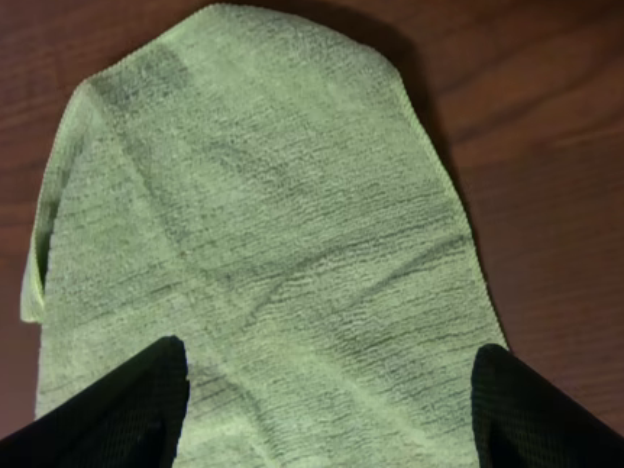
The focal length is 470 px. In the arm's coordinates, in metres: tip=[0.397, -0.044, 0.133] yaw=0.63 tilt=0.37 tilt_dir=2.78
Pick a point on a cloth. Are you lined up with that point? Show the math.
Cloth: at (251, 228)
Where the gripper would land: (388, 244)
Error right in the picture ≈ -0.073 m
Error up in the picture ≈ 0.004 m
Picture right, in the arm's axes = (cos(yaw), sin(yaw)) = (cos(0.63), sin(0.63)) = (0.808, 0.589)
Picture up, in the arm's axes = (-sin(yaw), cos(yaw)) = (-0.589, 0.808)
Move = error right * picture right + error up * picture up = -0.073 * (0.808, 0.589) + 0.004 * (-0.589, 0.808) = (-0.061, -0.040) m
Target = tip + move = (0.397, -0.044) + (-0.061, -0.040) = (0.336, -0.084) m
Distance to move = sqrt((-0.061)^2 + (-0.040)^2) = 0.073 m
Lined up (within 0.02 m)? 0.073 >= 0.02, so no
